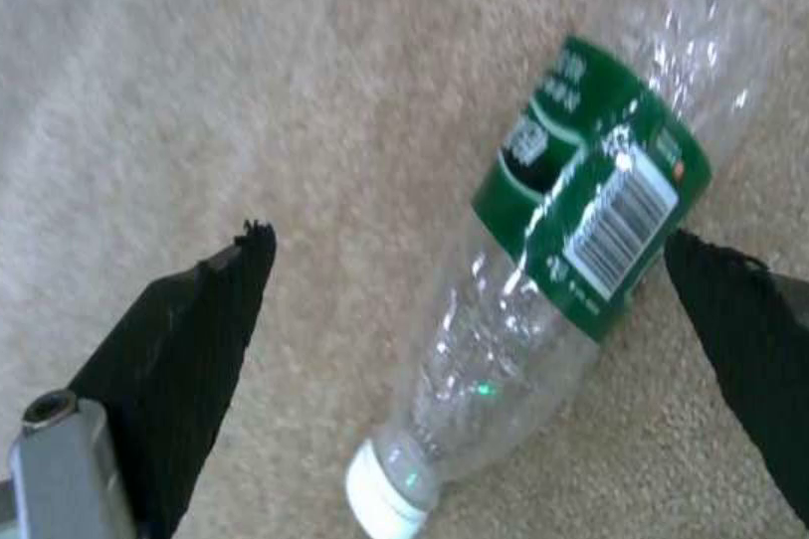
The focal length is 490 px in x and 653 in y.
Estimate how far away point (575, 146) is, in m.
0.15
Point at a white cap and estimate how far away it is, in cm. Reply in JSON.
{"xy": [391, 520], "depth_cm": 17.6}
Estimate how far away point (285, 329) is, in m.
0.24
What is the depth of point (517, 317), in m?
0.15
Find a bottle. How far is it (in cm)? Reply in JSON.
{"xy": [613, 147], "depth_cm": 14.4}
